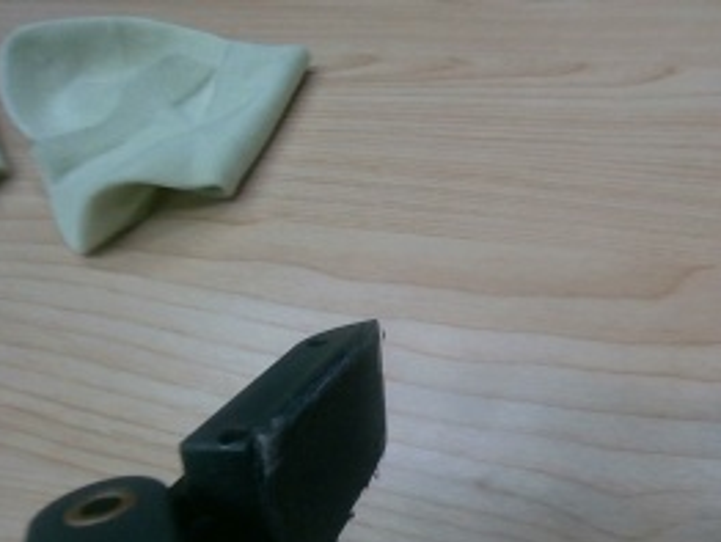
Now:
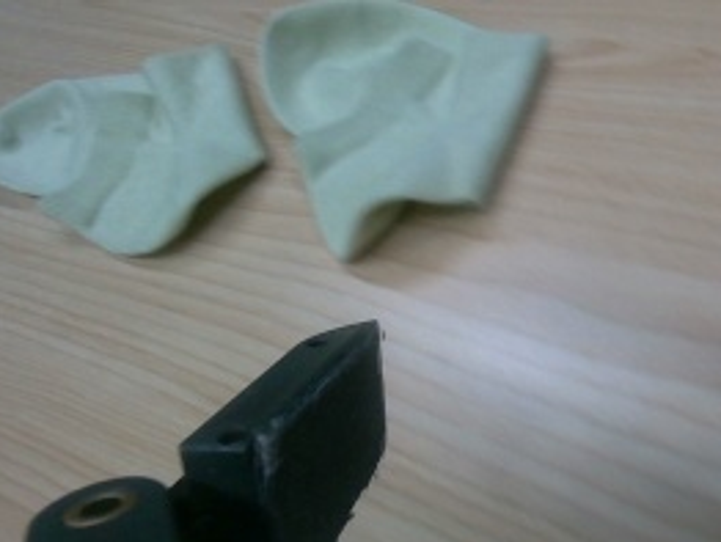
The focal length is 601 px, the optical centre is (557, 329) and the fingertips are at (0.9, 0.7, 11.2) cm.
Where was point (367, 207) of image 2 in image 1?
[98, 193]
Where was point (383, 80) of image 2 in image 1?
[138, 90]
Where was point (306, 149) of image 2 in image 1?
[47, 153]
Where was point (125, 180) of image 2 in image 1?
out of view
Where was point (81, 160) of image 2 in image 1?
out of view
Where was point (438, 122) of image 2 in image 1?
[192, 123]
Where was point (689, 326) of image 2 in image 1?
[424, 277]
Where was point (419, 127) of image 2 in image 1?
[171, 128]
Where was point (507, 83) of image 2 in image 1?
[263, 87]
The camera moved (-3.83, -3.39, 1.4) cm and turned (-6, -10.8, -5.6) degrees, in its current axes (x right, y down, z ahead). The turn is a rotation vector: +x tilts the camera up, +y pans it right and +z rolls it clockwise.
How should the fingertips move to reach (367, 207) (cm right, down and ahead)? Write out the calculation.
In image 1: (98, 193)
Lens distortion: small
Without the rotation = (98, 193) rotated by (6, 10.8, 5.6) degrees = (262, 108)
Parallax in x = 262 - 367 = -105 px
Pixels from centre = 262 - 557 = -295 px
Depth = (focal length * move right - pixels from centre * move ahead) / parallax = (601 * (-3.83) - (-295) * 1.4) / (-105) = (-2301.83 - (-413)) / (-105) = -1888.83 / (-105) = 18.0 cm
Right of the camera = (x - centre x) * depth / focal length = (367 - 557) * 18.0 / 601 = -5.7 cm
Down from the camera = (y - centre y) * depth / focal length = (207 - 329) * 18.0 / 601 = -3.7 cm
From the fingertips = (right, down, depth) - fingertips = (-5.7, -3.7, 18.0) - (0.9, 0.7, 11.2) = (-6.6, -4.4, 6.8) cm
Between the fingers? no
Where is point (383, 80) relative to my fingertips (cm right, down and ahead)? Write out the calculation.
In image 1: (138, 90)
Lens distortion: small
Without the rotation = (138, 90) rotated by (6, 10.8, 5.6) degrees = (299, 10)
Parallax in x = 299 - 383 = -84 px
Pixels from centre = 299 - 557 = -258 px
Depth = (focal length * move right - pixels from centre * move ahead) / parallax = (601 * (-3.83) - (-258) * 1.4) / (-84) = (-2301.83 - (-361.2)) / (-84) = -1940.63 / (-84) = 23.1 cm
Right of the camera = (x - centre x) * depth / focal length = (383 - 557) * 23.1 / 601 = -6.7 cm
Down from the camera = (y - centre y) * depth / focal length = (80 - 329) * 23.1 / 601 = -9.6 cm
From the fingertips = (right, down, depth) - fingertips = (-6.7, -9.6, 23.1) - (0.9, 0.7, 11.2) = (-7.6, -10.3, 11.9) cm
Between the fingers? no
